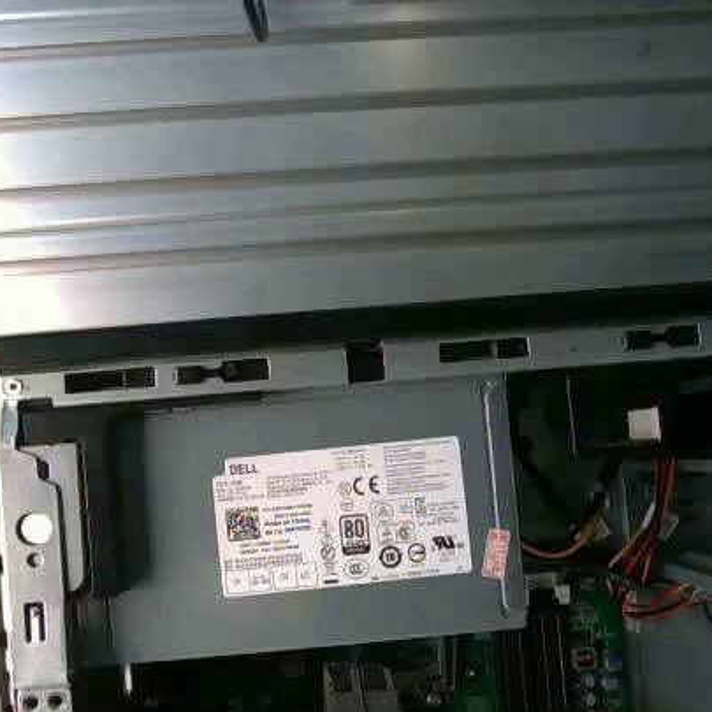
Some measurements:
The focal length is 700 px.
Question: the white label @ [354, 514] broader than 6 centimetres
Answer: no

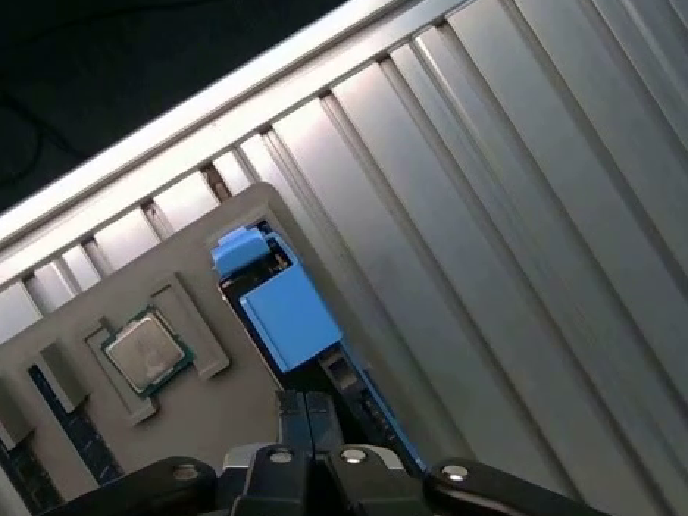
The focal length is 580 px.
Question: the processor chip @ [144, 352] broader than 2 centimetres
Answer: yes

